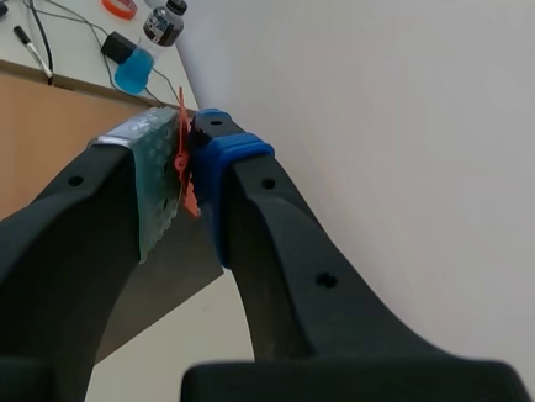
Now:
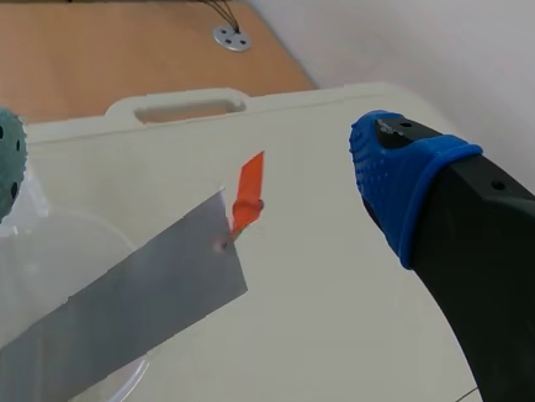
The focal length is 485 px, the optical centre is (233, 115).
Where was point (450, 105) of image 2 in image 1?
hidden
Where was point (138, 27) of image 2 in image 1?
[103, 125]
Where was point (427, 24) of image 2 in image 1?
[349, 203]
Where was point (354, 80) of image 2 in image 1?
hidden
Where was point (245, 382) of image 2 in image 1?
out of view
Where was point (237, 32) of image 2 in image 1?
hidden
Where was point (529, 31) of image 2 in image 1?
[424, 239]
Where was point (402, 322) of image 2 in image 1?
out of view
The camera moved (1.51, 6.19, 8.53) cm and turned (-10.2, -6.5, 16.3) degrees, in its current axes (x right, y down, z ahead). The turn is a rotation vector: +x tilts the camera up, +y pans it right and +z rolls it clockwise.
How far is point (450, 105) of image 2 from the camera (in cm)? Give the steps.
Same point in image 1: hidden, so can't triangulate
Depth by eye ≈ 64.5 cm
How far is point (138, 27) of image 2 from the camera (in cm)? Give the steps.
Same point in image 1: (103, 125)
Lens distortion: small
With the camera's turn undone = (103, 125) rotated by (10.2, 6.5, -16.3) degrees = (155, 68)
Disparity in y = 68 - 27 = 41 px
Pixels from centre = 68 - 115 = -47 px
Depth = (focal length · move down - pixels from centre · move ahead) / disparity = (485 · 6.19 - (-47) · 8.53) / 41 = (3002.15 - (-400.91)) / 41 = 3403.06 / 41 = 83.0 cm
